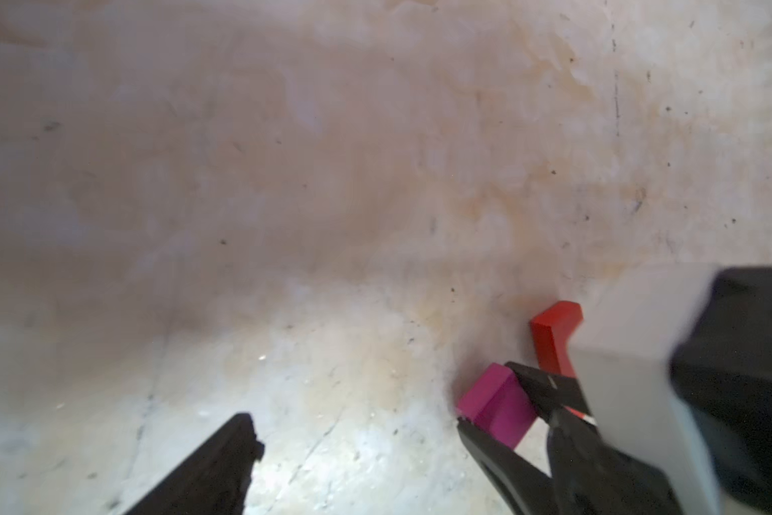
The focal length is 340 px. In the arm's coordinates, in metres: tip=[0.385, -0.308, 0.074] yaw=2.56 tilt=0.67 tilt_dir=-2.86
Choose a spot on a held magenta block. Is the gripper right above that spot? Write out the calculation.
Held magenta block: pixel (491, 402)
Going straight down, the gripper lands at: (336, 366)
Gap right in the picture ≈ 0.070 m
Gap up in the picture ≈ -0.021 m
Picture right, in the arm's axes = (cos(yaw), sin(yaw)) = (cos(2.56), sin(2.56)) = (-0.836, 0.549)
Picture up, in the arm's axes = (-sin(yaw), cos(yaw)) = (-0.549, -0.836)
Move = gap right · picture right + gap up · picture up = 0.070 · (-0.836, 0.549) + (-0.021) · (-0.549, -0.836) = (-0.047, 0.056) m
Target = tip + move = (0.385, -0.308) + (-0.047, 0.056) = (0.338, -0.252) m
Distance to move = √((-0.047)² + 0.056²) = 0.073 m
Lined up (within 0.02 m)? 0.073 ≥ 0.02, so no
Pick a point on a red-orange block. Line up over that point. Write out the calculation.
Red-orange block: pixel (556, 331)
Going straight down, the gripper lands at: (336, 366)
Gap right in the picture ≈ 0.121 m
Gap up in the picture ≈ 0.004 m
Picture right, in the arm's axes = (cos(yaw), sin(yaw)) = (cos(2.56), sin(2.56)) = (-0.836, 0.549)
Picture up, in the arm's axes = (-sin(yaw), cos(yaw)) = (-0.549, -0.836)
Move = gap right · picture right + gap up · picture up = 0.121 · (-0.836, 0.549) + 0.004 · (-0.549, -0.836) = (-0.103, 0.063) m
Target = tip + move = (0.385, -0.308) + (-0.103, 0.063) = (0.282, -0.245) m
Distance to move = √((-0.103)² + 0.063²) = 0.121 m
Lined up already (within 0.02 m)? 0.121 ≥ 0.02, so no
